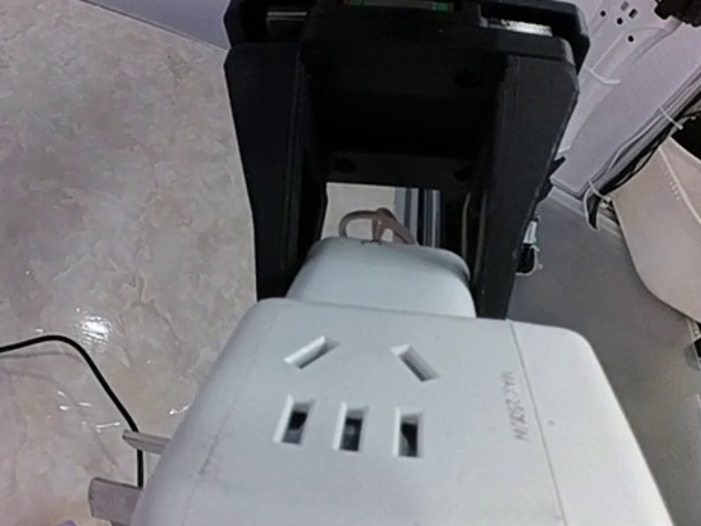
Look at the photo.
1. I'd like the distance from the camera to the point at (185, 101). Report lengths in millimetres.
Maybe 555 mm.
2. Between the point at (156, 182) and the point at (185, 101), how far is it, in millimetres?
Around 132 mm, point to point.
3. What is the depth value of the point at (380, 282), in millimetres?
It's about 107 mm away.
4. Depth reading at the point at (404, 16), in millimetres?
About 127 mm from the camera.
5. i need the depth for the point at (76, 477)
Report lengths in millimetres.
294 mm.
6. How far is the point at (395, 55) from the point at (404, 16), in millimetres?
I'd say 11 mm.
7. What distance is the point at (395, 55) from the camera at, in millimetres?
Roughly 129 mm from the viewpoint.
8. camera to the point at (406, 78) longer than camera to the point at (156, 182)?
No.
